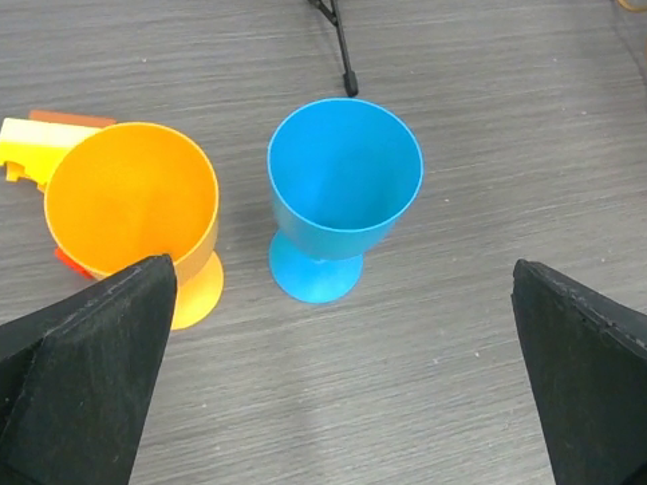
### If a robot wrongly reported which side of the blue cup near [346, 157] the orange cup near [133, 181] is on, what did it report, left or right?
right

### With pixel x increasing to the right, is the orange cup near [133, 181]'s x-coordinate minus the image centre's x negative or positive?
negative

